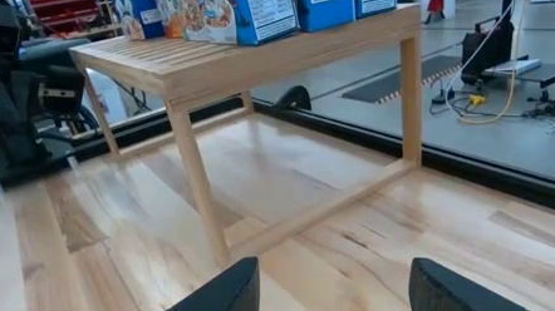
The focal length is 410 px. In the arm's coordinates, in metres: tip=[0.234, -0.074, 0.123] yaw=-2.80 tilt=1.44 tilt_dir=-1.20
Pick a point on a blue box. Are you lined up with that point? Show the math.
Blue box: at (325, 4)
Where the gripper would land, going straight down: below the picture
Offset right in the picture ≈ 0.019 m
Offset up in the picture ≈ 0.264 m
Picture right, in the arm's axes = (cos(yaw), sin(yaw)) = (cos(-2.80), sin(-2.80)) = (-0.942, -0.335)
Picture up, in the arm's axes = (-sin(yaw), cos(yaw)) = (0.335, -0.942)
Move = offset right · picture right + offset up · picture up = 0.019 · (-0.942, -0.335) + 0.264 · (0.335, -0.942) = (0.071, -0.255) m
Target = tip + move = (0.234, -0.074) + (0.071, -0.255) = (0.305, -0.329) m
Distance to move = √(0.071² + (-0.255)²) = 0.265 m
Lined up (within 0.02 m)? 0.265 ≥ 0.02, so no
